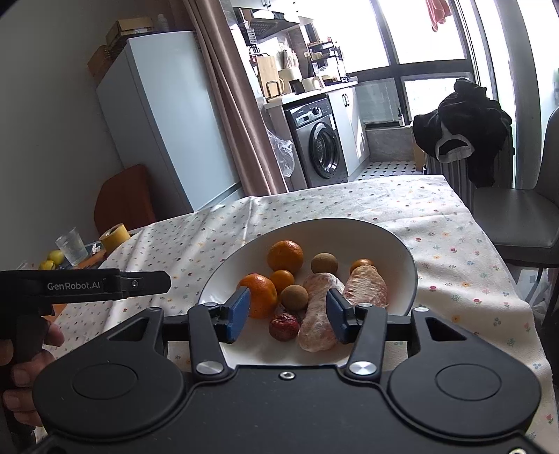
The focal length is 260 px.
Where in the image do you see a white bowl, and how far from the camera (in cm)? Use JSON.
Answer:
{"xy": [391, 241], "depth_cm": 24.0}

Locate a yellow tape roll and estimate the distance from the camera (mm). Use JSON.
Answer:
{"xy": [114, 236], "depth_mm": 549}

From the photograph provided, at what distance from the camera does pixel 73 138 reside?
0.980 metres

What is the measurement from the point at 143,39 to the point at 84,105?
1.878 ft

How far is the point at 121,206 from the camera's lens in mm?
1094

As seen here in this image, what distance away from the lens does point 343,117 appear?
2125 mm

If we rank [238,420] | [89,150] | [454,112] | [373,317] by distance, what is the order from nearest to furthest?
[238,420]
[373,317]
[454,112]
[89,150]

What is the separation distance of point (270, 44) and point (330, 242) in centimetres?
267.6

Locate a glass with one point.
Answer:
(72, 246)

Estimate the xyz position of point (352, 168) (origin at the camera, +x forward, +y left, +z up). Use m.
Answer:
(2.290, -0.598, 0.571)

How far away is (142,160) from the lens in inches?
42.89

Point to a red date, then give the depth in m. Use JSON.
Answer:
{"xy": [284, 327], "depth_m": 0.212}

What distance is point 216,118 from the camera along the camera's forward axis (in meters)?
1.151

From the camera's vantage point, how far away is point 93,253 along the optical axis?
0.611 meters

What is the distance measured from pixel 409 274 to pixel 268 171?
122.3 cm

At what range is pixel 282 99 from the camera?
1465 mm

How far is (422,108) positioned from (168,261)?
105.58 inches

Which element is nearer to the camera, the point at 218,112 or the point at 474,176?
the point at 474,176

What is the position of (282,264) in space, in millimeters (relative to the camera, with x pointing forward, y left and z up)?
(278, 5, -36)

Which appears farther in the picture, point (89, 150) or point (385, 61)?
point (385, 61)

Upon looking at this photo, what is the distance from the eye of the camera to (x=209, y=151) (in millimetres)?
1138
